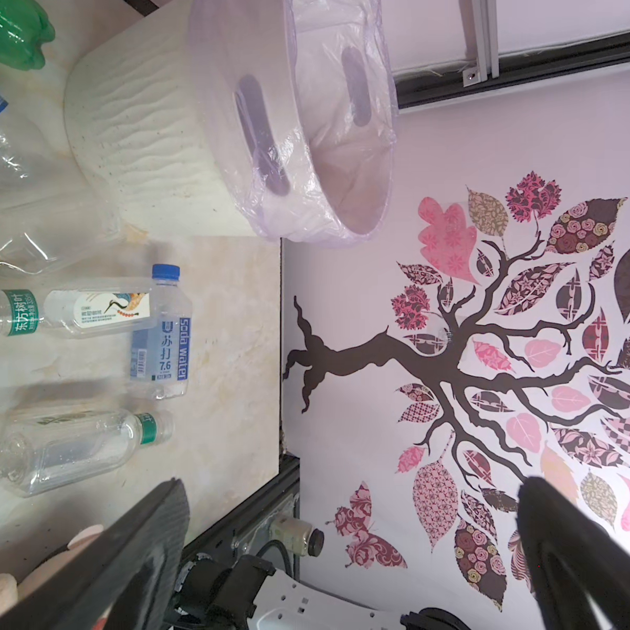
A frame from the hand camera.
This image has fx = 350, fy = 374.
### If this photo were rotated 180 degrees, would the blue-labelled bottle at (160, 346) end up left of centre?
A. no
B. yes
A

### Which way, left or right, would I slide the gripper in a photo edit to move it away from the blue-labelled bottle at (160, 346)?
A. left
B. right
B

### Quick one, camera's view: which side of the green bottle at (9, 27) is closer to the gripper, right or left?
A. left
B. right
B

### Scanning sideways across the image, starting from which edge, right or left, would the green bottle at (9, 27) turn up later?
A. left
B. right
B

